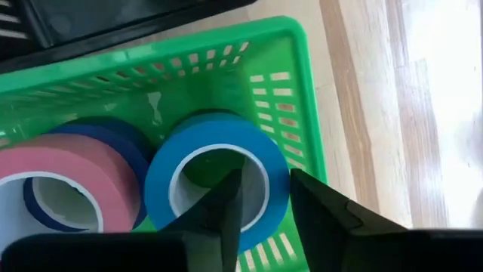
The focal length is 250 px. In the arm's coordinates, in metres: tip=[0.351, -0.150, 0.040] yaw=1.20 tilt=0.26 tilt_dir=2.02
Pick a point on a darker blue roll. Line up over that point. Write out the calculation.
Darker blue roll: at (124, 143)
Going straight down, the gripper lands at: (269, 178)
Error right in the image ≈ -0.064 m
Error up in the image ≈ 0.015 m
Image right, in the arm's axes = (cos(yaw), sin(yaw)) = (cos(1.20), sin(1.20)) = (0.362, 0.932)
Image up, in the arm's axes = (-sin(yaw), cos(yaw)) = (-0.932, 0.362)
Move = error right × image right + error up × image up = -0.064 × (0.362, 0.932) + 0.015 × (-0.932, 0.362) = (-0.037, -0.054) m
Target = tip + move = (0.351, -0.150) + (-0.037, -0.054) = (0.314, -0.204) m
Length of the move = √((-0.037)² + (-0.054)²) = 0.065 m
Lined up before moving (within 0.02 m)? 0.065 ≥ 0.02, so no
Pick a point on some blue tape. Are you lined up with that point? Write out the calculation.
Blue tape: at (215, 170)
Going straight down, the gripper lands at: (269, 178)
Error right in the image ≈ -0.021 m
Error up in the image ≈ -0.008 m (as if seen from straight overhead; perspective puts the point's pixel above the landing spot)
Image right, in the arm's axes = (cos(yaw), sin(yaw)) = (cos(1.20), sin(1.20)) = (0.362, 0.932)
Image up, in the arm's axes = (-sin(yaw), cos(yaw)) = (-0.932, 0.362)
Move = error right × image right + error up × image up = -0.021 × (0.362, 0.932) + (-0.008) × (-0.932, 0.362) = (0.000, -0.022) m
Target = tip + move = (0.351, -0.150) + (0.000, -0.022) = (0.351, -0.172) m
Length of the move = √(0.000² + (-0.022)²) = 0.022 m
Lined up (within 0.02 m)? 0.022 ≥ 0.02, so no
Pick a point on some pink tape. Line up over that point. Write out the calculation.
Pink tape: at (56, 170)
Going straight down, the gripper lands at: (269, 178)
Error right in the image ≈ -0.080 m
Error up in the image ≈ 0.011 m
Image right, in the arm's axes = (cos(yaw), sin(yaw)) = (cos(1.20), sin(1.20)) = (0.362, 0.932)
Image up, in the arm's axes = (-sin(yaw), cos(yaw)) = (-0.932, 0.362)
Move = error right × image right + error up × image up = -0.080 × (0.362, 0.932) + 0.011 × (-0.932, 0.362) = (-0.039, -0.071) m
Target = tip + move = (0.351, -0.150) + (-0.039, -0.071) = (0.312, -0.221) m
Length of the move = √((-0.039)² + (-0.071)²) = 0.081 m
Lined up before moving (within 0.02 m)? 0.081 ≥ 0.02, so no
